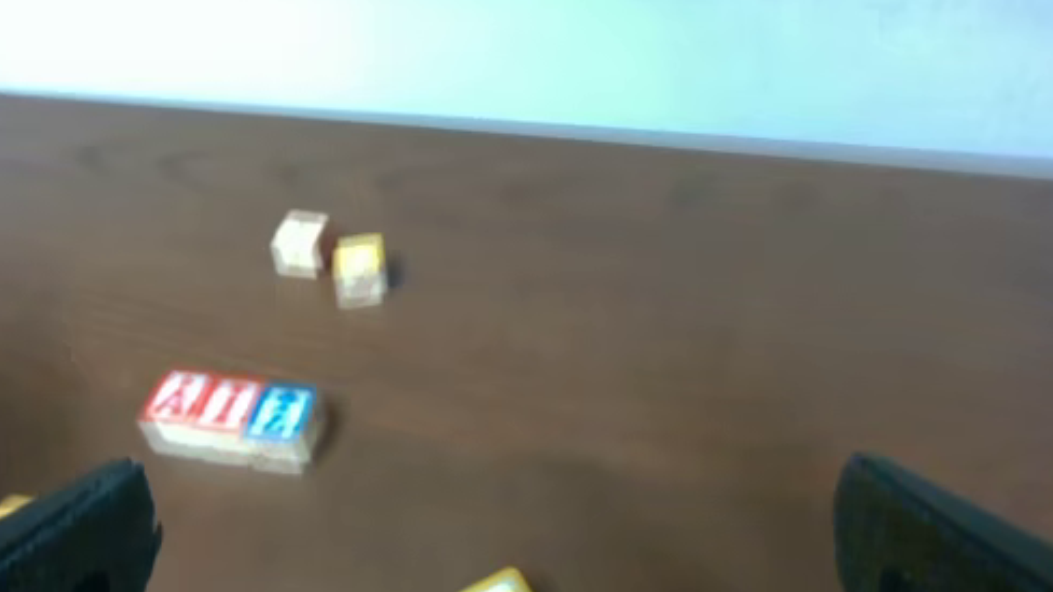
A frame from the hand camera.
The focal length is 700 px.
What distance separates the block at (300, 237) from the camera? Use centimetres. about 48.7cm
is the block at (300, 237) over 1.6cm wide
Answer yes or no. yes
